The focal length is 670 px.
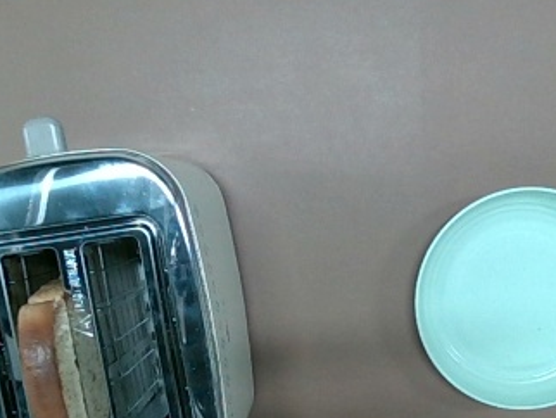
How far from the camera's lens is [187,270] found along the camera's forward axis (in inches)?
16.66

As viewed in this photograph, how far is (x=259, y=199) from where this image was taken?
0.599 meters

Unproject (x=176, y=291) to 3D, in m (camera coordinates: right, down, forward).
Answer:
(-0.063, 0.052, 0.423)

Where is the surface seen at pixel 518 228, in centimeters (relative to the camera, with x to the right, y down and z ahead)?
(21.3, 1.7, 57.7)

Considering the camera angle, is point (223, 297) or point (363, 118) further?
point (363, 118)

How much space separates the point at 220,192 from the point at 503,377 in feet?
0.991

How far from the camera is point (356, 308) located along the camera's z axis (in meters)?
0.596

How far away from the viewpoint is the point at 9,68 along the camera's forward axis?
610mm

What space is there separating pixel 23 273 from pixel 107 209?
0.074 meters

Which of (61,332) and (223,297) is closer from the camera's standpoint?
(61,332)

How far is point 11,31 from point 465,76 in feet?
1.293

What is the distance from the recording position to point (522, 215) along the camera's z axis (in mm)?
576

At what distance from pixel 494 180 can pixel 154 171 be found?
1.027 ft

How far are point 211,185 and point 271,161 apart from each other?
2.45 inches

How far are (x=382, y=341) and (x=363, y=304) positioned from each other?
0.038 m

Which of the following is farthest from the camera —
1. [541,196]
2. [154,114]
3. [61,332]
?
[154,114]

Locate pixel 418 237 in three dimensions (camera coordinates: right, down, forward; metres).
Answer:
(0.126, 0.026, 0.591)

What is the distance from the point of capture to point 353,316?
597mm

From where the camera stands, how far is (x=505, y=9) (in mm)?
579

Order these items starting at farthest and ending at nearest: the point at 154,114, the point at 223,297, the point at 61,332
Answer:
the point at 154,114
the point at 223,297
the point at 61,332

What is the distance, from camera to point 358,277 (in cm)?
59.5

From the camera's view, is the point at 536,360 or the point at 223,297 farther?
the point at 536,360

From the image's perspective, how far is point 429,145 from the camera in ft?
1.928
